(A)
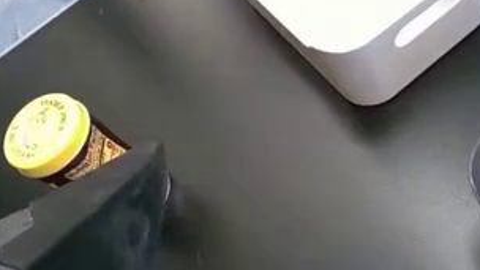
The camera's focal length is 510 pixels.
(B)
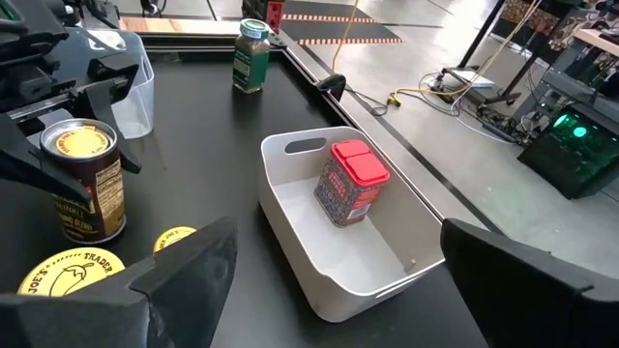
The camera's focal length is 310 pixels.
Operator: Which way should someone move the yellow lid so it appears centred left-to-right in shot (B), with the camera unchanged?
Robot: Right
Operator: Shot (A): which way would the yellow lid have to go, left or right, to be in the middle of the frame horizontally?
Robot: Right
